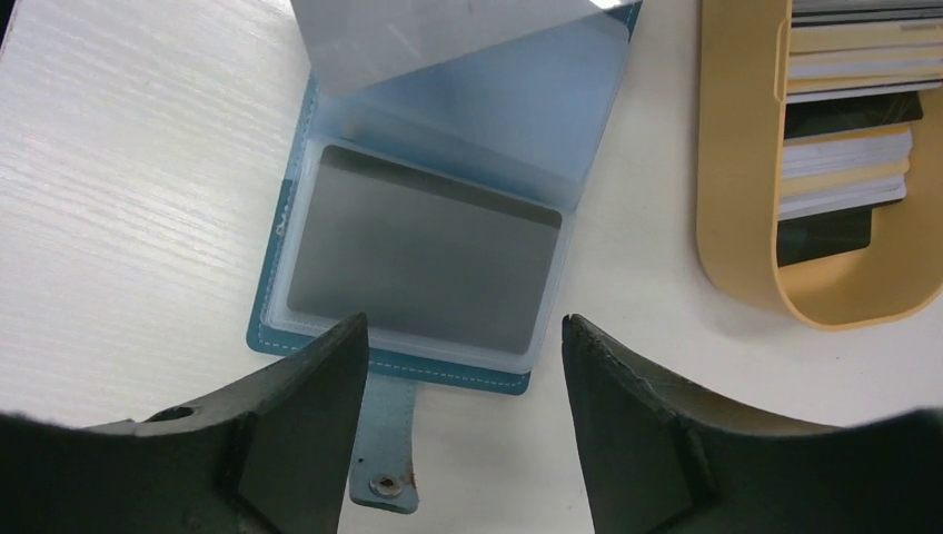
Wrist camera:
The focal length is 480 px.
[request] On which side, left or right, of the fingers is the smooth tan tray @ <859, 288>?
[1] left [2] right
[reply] [2] right
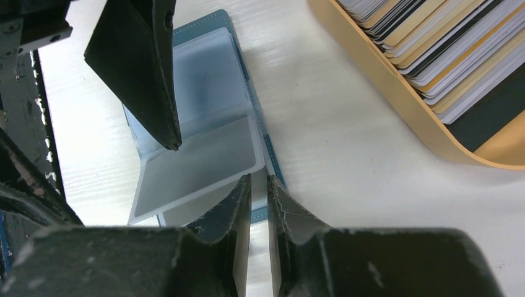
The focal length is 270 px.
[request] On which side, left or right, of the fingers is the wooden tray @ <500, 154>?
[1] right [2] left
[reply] [1] right
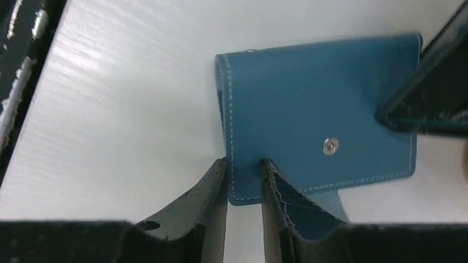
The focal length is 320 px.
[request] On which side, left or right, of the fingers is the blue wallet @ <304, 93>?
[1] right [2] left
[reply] [1] right
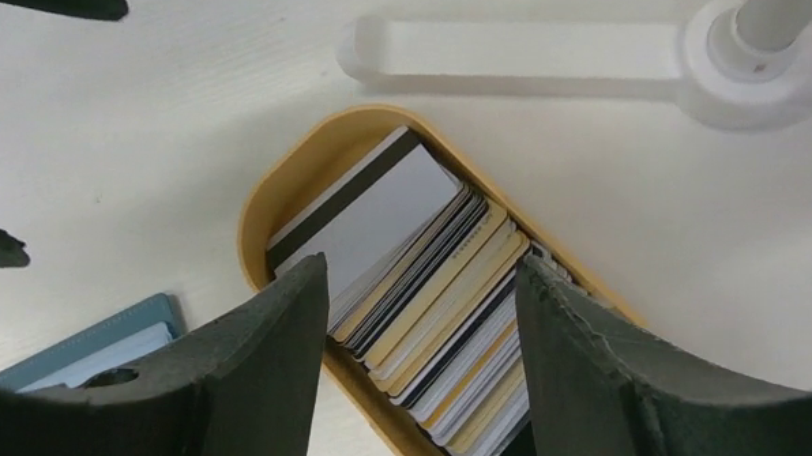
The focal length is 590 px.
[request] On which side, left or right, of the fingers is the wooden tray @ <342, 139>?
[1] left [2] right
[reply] [1] left
